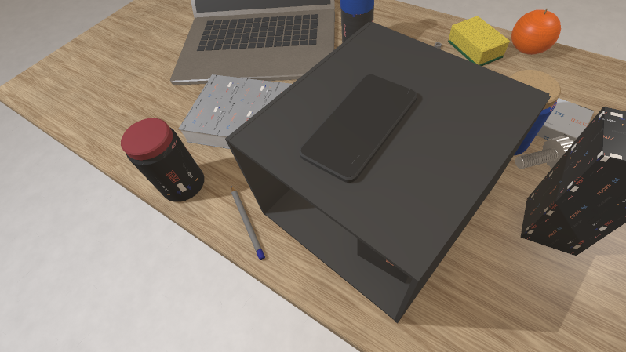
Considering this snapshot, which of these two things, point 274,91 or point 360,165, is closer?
point 360,165

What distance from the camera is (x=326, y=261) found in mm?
472

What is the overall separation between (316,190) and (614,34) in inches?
80.94

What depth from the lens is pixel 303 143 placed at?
1.203 feet

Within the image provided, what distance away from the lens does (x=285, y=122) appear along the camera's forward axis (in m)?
0.386

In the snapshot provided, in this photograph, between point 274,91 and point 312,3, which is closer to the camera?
point 274,91

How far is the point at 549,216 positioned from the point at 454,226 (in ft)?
0.641

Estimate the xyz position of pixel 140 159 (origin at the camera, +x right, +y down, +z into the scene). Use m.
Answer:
(-0.228, -0.022, 0.464)

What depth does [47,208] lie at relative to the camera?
1.403m

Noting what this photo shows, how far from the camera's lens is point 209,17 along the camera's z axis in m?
0.831

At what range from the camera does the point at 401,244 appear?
0.958 ft

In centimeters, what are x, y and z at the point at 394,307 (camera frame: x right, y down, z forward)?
(10.4, 16.7, 42.8)

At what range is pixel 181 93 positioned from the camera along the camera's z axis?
2.322 feet

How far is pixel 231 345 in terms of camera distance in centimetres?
103.6

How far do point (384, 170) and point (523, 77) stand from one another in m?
0.293

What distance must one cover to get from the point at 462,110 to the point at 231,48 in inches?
21.84

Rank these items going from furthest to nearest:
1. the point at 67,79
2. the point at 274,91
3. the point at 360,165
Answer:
the point at 67,79
the point at 274,91
the point at 360,165

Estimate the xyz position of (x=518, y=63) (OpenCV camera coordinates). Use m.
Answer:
(0.400, -0.218, 0.650)

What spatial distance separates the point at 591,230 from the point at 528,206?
0.089 metres

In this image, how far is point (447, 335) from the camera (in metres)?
0.407

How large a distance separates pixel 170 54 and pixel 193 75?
0.121 metres

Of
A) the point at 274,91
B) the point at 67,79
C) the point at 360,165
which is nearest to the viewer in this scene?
the point at 360,165
